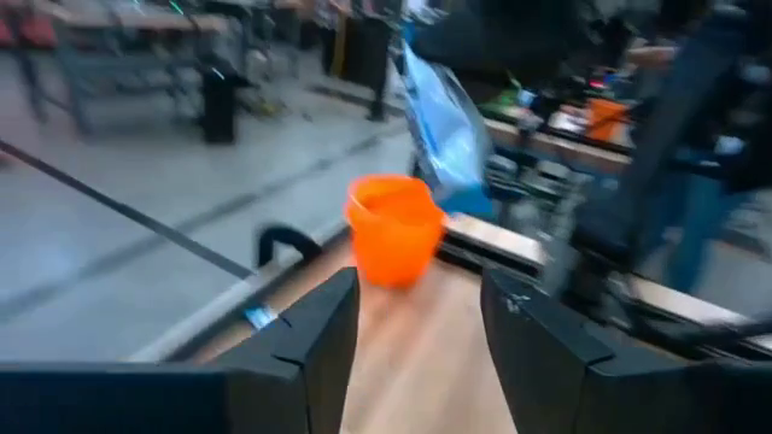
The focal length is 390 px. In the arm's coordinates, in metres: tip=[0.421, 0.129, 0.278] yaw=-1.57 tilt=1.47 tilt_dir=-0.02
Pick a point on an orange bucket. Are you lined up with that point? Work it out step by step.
Orange bucket: pixel (397, 227)
Where the gripper would land, going straight down: below the image
Offset right in the image ≈ 0.024 m
Offset up in the image ≈ 0.358 m
Image right, in the arm's axes = (cos(yaw), sin(yaw)) = (cos(-1.57), sin(-1.57)) = (0.001, -1.000)
Image up, in the arm's axes = (-sin(yaw), cos(yaw)) = (1.000, 0.001)
Move = offset right × image right + offset up × image up = 0.024 × (0.001, -1.000) + 0.358 × (1.000, 0.001) = (0.358, -0.024) m
New position = tip + move = (0.421, 0.129) + (0.358, -0.024) = (0.779, 0.105) m
Length of the move = √(0.358² + (-0.024)²) = 0.359 m
Lined up (within 0.02 m)? 0.359 ≥ 0.02, so no
